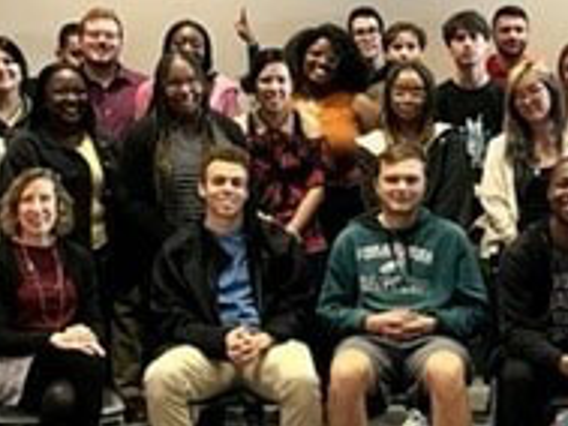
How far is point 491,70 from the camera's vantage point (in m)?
5.88

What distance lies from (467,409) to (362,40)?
2250 mm

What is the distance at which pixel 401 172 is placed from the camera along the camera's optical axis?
435 centimetres

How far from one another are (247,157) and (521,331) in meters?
1.05

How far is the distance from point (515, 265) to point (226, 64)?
8.37 feet

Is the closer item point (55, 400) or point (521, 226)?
point (55, 400)

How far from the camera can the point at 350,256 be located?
4414 millimetres

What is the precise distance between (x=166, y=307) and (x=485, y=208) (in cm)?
113

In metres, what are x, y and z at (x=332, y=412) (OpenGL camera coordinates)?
(0.14, -0.58, -4.16)

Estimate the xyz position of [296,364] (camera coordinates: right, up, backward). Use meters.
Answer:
(0.03, -0.44, -4.18)

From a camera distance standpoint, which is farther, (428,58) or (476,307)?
(428,58)

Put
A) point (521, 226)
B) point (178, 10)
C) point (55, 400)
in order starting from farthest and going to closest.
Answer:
point (178, 10) > point (521, 226) > point (55, 400)

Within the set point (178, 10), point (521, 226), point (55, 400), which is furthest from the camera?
point (178, 10)

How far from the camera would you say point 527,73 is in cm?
469

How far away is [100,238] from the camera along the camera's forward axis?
15.5 ft

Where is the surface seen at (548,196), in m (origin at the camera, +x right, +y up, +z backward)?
(0.81, 0.05, -4.44)

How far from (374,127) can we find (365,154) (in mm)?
243

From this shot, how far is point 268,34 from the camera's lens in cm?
647

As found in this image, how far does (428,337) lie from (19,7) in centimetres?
288

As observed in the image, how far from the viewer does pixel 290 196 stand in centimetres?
483

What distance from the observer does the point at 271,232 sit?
14.7 ft

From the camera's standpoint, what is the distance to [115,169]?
4716 millimetres

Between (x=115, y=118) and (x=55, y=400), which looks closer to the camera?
(x=55, y=400)
